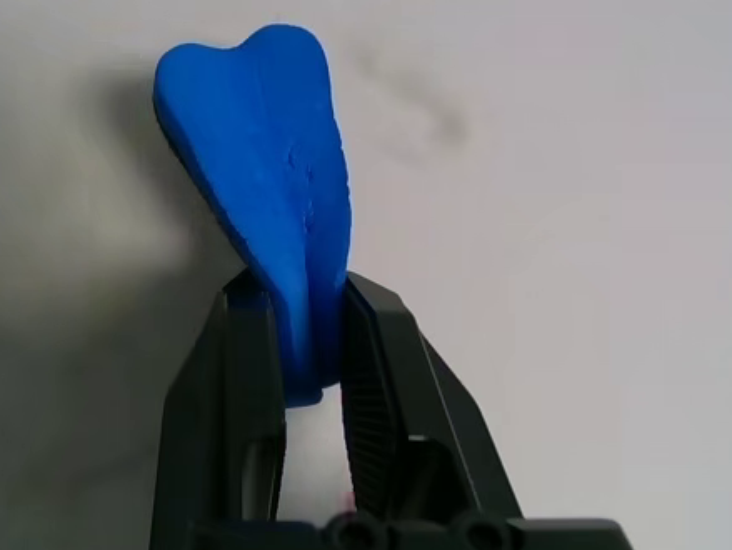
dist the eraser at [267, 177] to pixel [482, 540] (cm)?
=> Just about 7.6 centimeters.
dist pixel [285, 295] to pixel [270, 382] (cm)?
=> Just about 2.9 centimeters.
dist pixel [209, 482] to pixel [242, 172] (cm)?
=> Just about 6.1 centimeters.
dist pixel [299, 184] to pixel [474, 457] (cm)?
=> Just about 6.2 centimeters.
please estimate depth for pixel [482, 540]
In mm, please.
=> Roughly 71 millimeters.
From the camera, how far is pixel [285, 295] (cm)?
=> Looks like 11.8 centimeters.
